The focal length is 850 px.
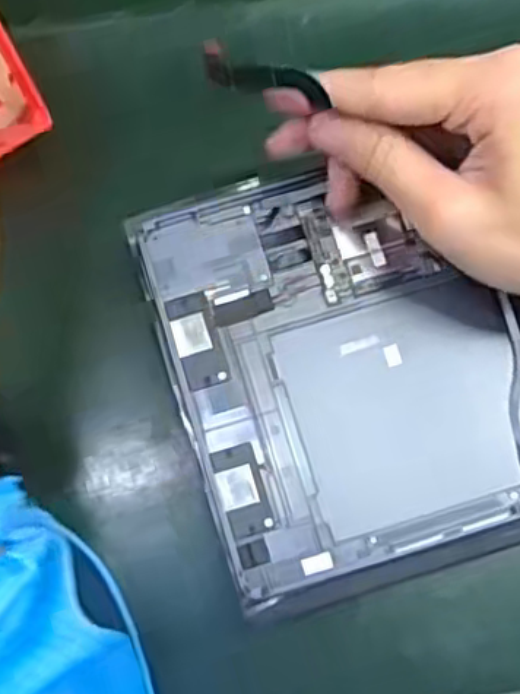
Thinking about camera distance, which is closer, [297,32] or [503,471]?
[503,471]

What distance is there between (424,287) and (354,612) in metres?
0.144

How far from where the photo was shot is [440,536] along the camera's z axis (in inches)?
13.52

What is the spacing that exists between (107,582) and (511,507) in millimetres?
168

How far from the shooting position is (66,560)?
1.091ft

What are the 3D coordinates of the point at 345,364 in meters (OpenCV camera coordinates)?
(0.037, 0.008, 0.365)

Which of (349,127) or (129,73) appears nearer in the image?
(349,127)

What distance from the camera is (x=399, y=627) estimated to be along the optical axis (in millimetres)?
361

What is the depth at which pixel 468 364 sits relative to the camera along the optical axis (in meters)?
0.364

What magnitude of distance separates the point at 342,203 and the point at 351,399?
82 millimetres

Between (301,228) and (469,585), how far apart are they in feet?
0.557

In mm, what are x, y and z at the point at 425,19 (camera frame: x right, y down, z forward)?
(82, -161, 430)

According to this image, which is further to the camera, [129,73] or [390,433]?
[129,73]

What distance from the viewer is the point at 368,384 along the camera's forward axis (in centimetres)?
36.4

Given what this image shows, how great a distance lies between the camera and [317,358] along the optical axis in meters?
0.365

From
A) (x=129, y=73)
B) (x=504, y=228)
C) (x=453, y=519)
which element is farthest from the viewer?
(x=129, y=73)

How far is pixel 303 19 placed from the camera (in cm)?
42.3

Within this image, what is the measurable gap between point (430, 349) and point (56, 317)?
0.174 meters

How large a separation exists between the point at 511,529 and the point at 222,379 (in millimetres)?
135

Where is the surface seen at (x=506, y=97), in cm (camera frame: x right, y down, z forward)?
(8.3, -8.4, 29.3)

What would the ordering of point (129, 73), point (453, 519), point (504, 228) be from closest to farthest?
point (504, 228), point (453, 519), point (129, 73)

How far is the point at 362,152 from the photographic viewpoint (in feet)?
1.062

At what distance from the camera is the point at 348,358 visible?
36.5cm
